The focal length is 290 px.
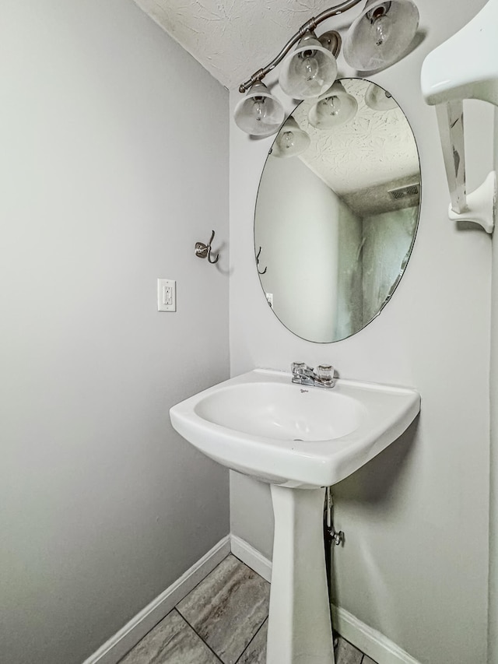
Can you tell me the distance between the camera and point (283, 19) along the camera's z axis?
938 millimetres

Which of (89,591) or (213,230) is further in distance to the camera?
(213,230)

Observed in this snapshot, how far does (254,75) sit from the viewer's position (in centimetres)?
97

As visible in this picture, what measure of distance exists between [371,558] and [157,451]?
29.9 inches

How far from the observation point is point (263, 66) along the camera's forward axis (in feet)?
3.64

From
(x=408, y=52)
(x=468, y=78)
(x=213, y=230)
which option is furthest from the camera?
(x=213, y=230)

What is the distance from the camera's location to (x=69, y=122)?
77cm

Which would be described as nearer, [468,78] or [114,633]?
[468,78]

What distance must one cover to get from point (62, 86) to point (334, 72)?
0.75 meters

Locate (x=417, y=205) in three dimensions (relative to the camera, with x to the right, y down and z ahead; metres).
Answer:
(0.47, -0.35, 0.81)

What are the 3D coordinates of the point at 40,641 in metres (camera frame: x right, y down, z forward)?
(-0.52, 0.77, 0.73)

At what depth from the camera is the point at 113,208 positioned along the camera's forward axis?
0.87 meters

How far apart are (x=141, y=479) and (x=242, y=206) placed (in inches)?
43.3

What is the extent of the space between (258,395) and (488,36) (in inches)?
35.0

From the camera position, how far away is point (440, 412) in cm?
78

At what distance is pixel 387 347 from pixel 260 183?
0.79 metres

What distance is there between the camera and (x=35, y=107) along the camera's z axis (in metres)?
0.70

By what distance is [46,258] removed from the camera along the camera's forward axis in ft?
2.39

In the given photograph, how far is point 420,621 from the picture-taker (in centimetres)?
81

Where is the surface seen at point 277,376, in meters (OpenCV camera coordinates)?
(0.10, 0.16, 1.07)

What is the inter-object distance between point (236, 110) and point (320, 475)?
1.11 meters

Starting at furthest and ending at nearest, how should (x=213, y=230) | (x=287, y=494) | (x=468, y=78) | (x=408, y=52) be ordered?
(x=213, y=230) → (x=408, y=52) → (x=287, y=494) → (x=468, y=78)

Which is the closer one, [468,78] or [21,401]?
[468,78]
